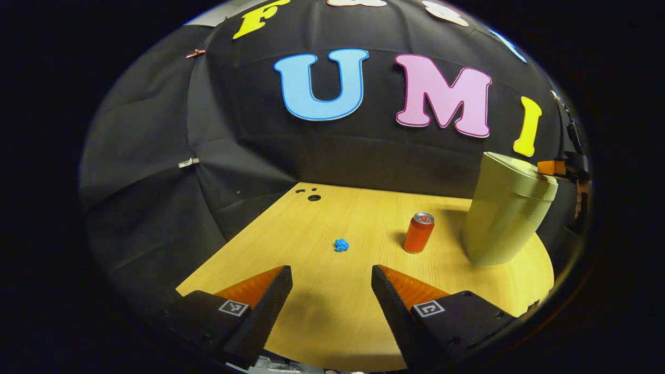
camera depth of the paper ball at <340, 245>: 0.41 m
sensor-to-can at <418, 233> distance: 0.36 m
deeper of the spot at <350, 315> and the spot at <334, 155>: The spot at <334, 155>
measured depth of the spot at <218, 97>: 0.55 m
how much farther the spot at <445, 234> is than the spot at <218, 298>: 0.36 m
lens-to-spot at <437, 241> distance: 0.41 m
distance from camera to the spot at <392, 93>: 0.46 m
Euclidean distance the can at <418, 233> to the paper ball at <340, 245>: 0.20 m
